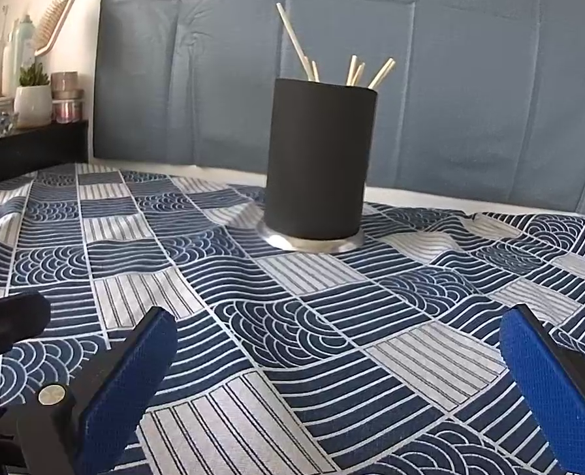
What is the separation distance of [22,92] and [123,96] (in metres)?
0.200

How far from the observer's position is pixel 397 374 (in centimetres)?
22.6

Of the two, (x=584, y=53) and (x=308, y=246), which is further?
(x=584, y=53)

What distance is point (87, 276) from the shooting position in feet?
0.980

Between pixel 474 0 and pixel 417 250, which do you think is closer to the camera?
pixel 417 250

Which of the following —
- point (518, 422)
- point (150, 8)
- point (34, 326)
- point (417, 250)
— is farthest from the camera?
point (150, 8)

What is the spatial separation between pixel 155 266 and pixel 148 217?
127mm

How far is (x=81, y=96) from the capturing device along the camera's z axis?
26.58 inches

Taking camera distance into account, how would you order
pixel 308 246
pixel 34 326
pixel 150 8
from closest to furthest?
pixel 34 326
pixel 308 246
pixel 150 8

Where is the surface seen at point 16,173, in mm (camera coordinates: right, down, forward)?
(-454, -90, 539)

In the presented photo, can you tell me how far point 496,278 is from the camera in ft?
1.166

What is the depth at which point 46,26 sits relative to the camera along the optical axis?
545 millimetres

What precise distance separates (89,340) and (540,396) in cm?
23.8

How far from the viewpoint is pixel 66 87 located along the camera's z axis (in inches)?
25.33

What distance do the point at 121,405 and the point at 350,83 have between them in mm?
398

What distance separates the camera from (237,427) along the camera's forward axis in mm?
178

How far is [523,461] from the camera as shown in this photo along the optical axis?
15.2 cm

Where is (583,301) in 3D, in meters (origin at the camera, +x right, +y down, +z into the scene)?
(0.273, 0.069, 0.308)

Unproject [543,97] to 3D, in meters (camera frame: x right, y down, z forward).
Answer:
(0.400, -0.218, 0.525)

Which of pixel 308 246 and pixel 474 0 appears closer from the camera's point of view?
pixel 308 246

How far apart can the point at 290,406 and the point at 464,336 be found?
0.461 ft

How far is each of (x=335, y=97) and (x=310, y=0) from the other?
0.321 meters

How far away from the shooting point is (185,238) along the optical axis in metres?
0.398
